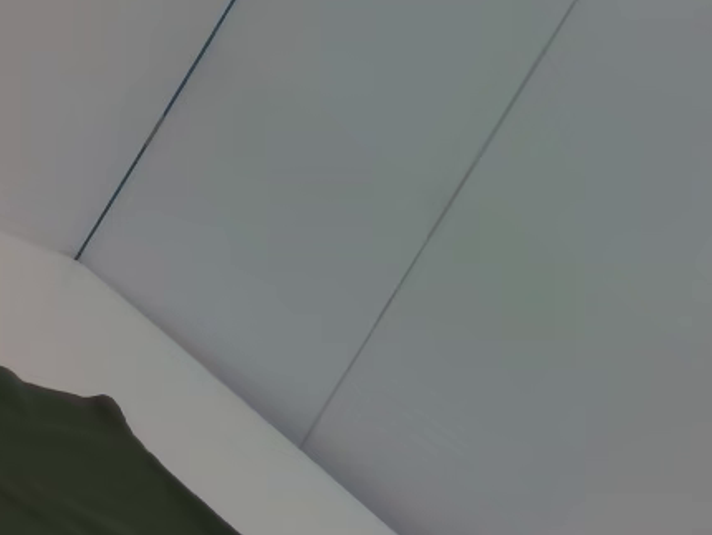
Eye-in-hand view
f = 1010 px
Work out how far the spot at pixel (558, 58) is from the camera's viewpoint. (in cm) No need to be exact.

Estimated at 102 centimetres.

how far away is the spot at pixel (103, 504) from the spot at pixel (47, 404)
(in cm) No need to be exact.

I get 12 centimetres.

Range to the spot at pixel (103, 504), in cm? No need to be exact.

Approximately 60 centimetres.

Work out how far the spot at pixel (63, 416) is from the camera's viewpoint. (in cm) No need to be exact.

The spot at pixel (63, 416) sits about 69 centimetres away.

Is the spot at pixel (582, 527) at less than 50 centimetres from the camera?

No

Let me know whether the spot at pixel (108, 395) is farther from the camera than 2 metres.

No

